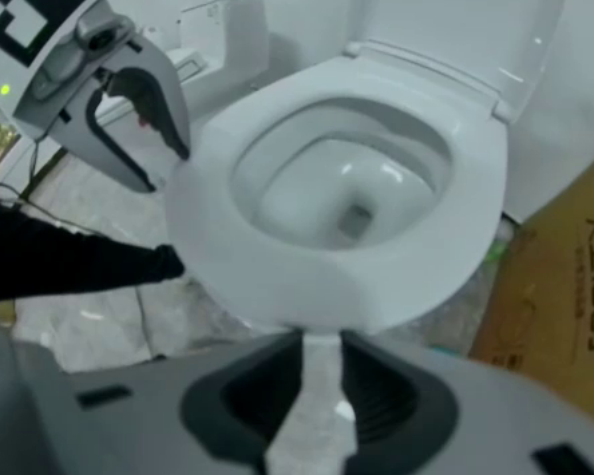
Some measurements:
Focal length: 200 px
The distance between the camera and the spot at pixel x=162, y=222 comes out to 76.0 cm.
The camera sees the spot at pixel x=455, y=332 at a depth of 48.9 cm.
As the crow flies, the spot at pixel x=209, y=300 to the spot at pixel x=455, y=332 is 79.3 cm.
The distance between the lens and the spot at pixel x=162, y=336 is 55.4 cm.
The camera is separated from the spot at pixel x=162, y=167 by 76.7 cm.
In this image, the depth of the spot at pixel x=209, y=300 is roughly 60.7 cm.
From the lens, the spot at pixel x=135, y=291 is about 61.1 cm away.
